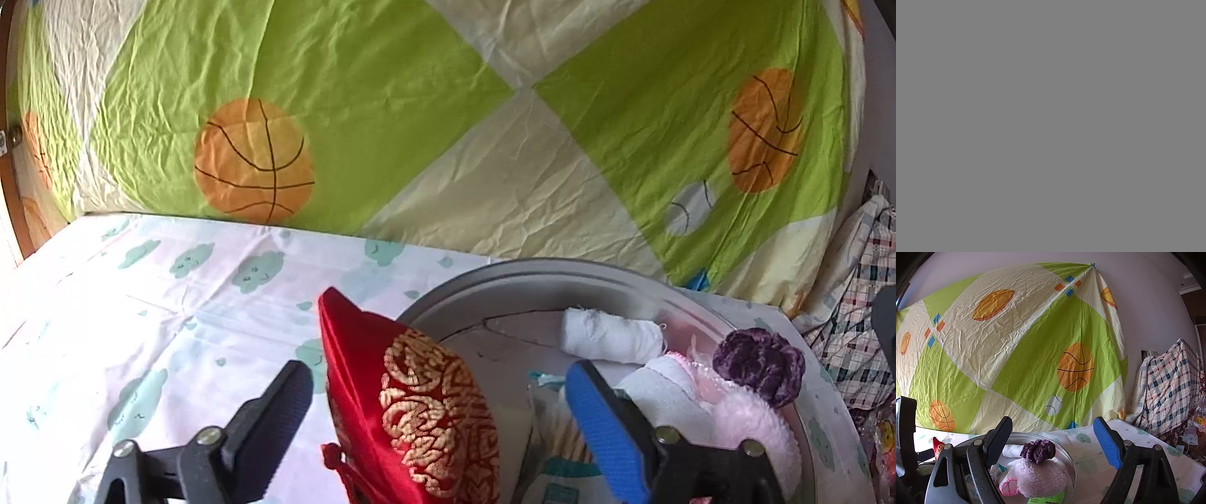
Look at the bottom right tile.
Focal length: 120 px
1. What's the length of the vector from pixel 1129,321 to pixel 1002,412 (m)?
About 0.684 metres.
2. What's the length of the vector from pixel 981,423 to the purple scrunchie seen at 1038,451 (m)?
About 0.320 metres.
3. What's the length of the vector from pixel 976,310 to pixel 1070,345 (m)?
About 0.356 metres.
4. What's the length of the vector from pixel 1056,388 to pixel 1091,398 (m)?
About 0.134 metres.
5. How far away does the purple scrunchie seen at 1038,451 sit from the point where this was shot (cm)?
It's roughly 15.5 centimetres from the lens.
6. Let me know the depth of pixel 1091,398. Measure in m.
Its depth is about 0.414 metres.
